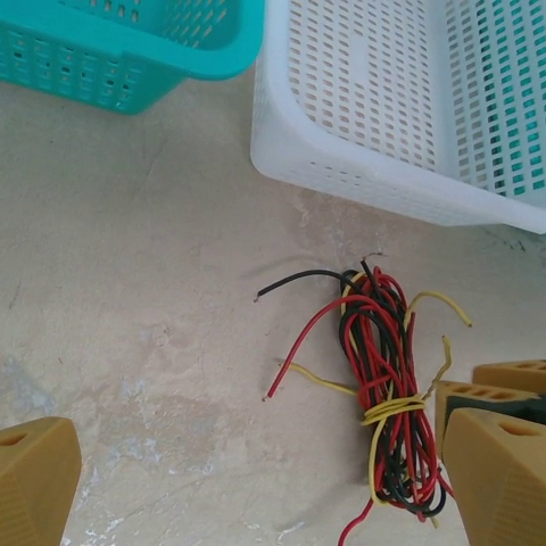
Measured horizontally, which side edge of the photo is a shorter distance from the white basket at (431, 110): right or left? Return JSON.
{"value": "right"}

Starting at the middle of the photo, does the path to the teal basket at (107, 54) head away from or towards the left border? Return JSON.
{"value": "towards"}

